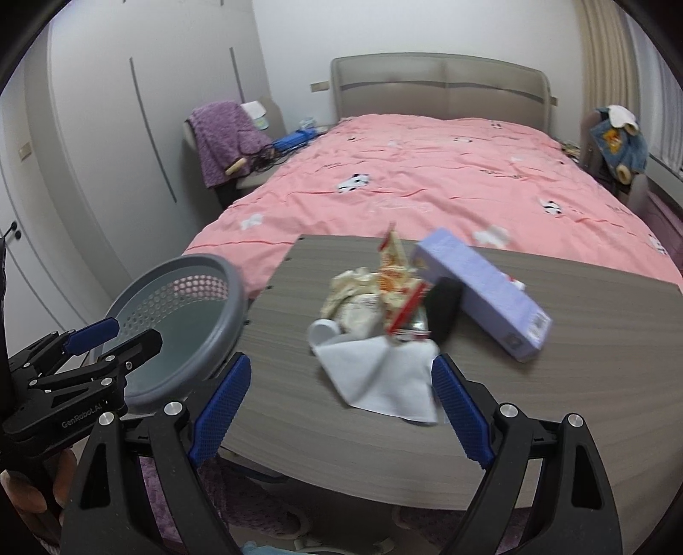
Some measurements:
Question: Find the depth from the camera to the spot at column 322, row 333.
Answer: 23.7 centimetres

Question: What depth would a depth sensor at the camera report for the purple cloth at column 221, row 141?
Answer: 107.7 centimetres

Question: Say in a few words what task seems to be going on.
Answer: tidying up items on a table

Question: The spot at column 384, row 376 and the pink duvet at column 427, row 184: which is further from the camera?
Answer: the pink duvet

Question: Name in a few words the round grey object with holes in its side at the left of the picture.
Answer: a grey plastic basket

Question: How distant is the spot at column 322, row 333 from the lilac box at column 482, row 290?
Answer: 15.0 centimetres

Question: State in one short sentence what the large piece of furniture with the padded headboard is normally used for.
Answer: It is used for sleeping and resting.

